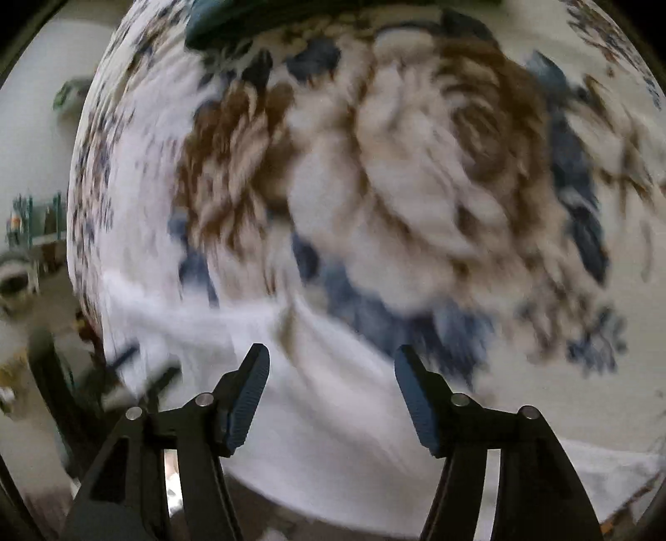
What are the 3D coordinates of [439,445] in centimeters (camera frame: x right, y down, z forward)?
(3.1, 4.8, 5.9)

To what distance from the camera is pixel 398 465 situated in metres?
0.15

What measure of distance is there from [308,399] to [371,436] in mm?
51

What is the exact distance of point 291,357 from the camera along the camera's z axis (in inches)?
6.18

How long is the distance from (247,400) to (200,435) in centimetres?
2.8

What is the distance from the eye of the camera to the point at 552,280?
0.09 meters

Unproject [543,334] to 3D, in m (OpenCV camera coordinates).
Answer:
(0.104, 0.026, 0.092)

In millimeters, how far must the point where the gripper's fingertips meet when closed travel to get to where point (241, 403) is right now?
61

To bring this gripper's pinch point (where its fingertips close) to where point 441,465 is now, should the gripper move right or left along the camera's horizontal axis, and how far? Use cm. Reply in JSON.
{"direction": "right", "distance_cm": 7.6}

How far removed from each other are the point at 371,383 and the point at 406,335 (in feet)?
0.12

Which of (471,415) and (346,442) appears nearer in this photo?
(471,415)

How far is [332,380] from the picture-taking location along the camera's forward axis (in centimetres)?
14.8

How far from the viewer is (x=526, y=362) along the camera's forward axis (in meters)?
0.10

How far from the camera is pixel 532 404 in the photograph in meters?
0.10

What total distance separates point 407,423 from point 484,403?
49mm

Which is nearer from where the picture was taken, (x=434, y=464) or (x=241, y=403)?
(x=241, y=403)

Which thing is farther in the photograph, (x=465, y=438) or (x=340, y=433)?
(x=340, y=433)

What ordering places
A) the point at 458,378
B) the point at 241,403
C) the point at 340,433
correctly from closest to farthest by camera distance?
the point at 241,403
the point at 458,378
the point at 340,433

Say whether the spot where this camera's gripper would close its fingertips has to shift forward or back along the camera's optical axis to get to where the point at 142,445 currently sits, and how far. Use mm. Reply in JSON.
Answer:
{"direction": "back", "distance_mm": 82}

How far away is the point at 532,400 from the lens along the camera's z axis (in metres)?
0.10

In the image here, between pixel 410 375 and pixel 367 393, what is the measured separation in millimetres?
56

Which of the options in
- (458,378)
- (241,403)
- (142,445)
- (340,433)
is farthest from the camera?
(340,433)

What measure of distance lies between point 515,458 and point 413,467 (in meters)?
0.13

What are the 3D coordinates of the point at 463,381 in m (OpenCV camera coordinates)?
(0.070, 0.052, 0.115)

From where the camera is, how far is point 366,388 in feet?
0.46

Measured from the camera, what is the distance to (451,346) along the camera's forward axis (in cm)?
11.5

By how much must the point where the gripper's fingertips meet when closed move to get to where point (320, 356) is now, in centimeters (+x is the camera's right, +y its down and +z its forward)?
(-0.8, 0.8, 1.9)
